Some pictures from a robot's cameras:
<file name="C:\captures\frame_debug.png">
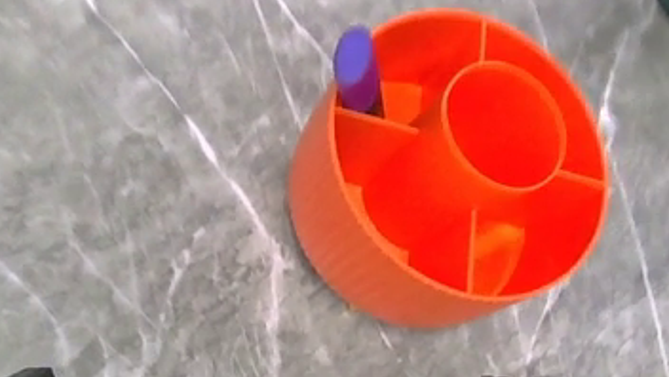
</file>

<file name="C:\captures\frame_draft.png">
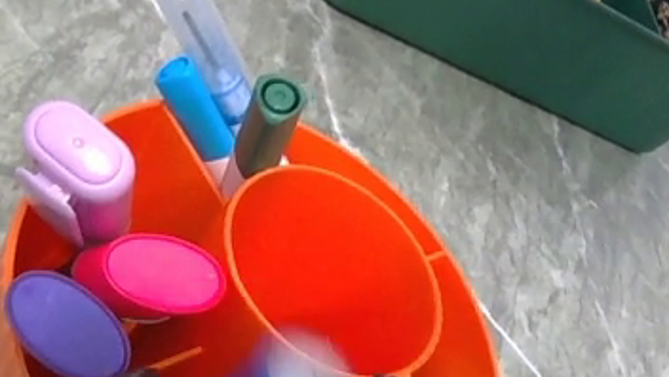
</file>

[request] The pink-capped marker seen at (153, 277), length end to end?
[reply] 3.1 cm
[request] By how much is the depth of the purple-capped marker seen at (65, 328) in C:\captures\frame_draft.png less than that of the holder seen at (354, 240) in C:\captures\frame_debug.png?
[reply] 19.3 cm
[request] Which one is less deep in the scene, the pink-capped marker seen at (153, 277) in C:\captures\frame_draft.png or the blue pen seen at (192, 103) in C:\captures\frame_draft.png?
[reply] the pink-capped marker
